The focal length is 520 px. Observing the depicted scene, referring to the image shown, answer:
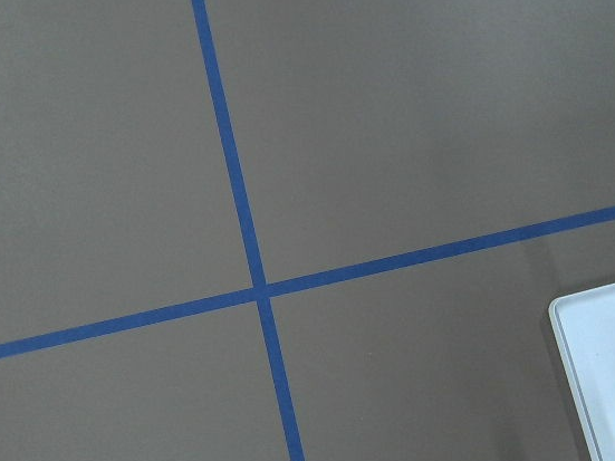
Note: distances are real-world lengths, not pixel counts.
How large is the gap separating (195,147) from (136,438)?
0.22m

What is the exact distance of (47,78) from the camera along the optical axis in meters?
0.41

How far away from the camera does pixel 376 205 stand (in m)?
0.40

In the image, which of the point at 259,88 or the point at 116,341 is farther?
the point at 259,88

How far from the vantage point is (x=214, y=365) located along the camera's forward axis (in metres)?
0.37

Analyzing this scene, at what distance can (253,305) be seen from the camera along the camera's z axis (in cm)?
38.1

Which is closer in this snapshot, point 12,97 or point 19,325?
point 19,325

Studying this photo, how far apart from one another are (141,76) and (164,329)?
19.5 centimetres

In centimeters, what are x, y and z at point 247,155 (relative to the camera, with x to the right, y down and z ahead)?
(-4.6, -5.7, 39.8)

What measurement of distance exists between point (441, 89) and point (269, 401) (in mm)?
271

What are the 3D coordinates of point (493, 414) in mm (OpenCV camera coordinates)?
(135, 134, 372)

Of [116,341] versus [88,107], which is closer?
[116,341]

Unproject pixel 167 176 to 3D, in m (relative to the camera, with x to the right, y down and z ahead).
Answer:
(-0.105, -0.040, 0.395)

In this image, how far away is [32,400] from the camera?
1.203 ft

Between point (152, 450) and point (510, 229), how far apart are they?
309 mm

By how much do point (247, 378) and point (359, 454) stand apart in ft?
0.32

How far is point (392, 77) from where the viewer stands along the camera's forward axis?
1.348 feet

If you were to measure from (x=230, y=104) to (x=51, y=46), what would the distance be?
147mm

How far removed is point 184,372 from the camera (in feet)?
1.22

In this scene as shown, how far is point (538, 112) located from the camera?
0.41m

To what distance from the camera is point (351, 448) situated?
0.37 metres
